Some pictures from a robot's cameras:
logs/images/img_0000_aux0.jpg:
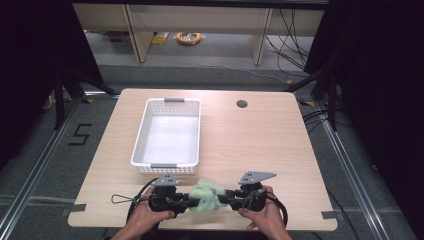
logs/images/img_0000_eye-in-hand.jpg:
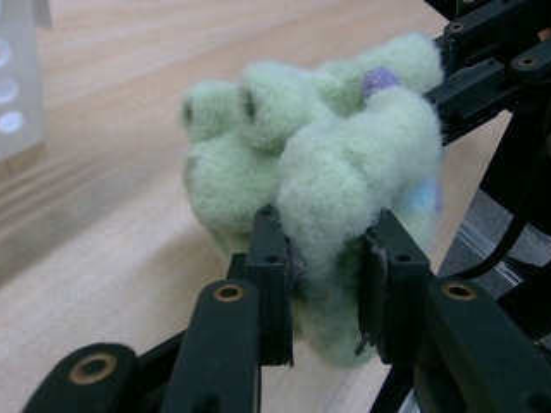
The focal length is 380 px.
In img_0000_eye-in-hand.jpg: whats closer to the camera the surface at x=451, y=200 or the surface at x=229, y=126 The surface at x=229, y=126.
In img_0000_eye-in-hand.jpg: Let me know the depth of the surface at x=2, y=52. 11.4 centimeters.
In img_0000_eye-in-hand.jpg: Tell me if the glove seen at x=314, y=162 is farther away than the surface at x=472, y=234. No.
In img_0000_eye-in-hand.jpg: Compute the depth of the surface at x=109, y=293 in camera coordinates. 13.9 centimeters.
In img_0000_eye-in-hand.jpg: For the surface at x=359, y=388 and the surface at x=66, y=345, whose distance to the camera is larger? The surface at x=359, y=388.
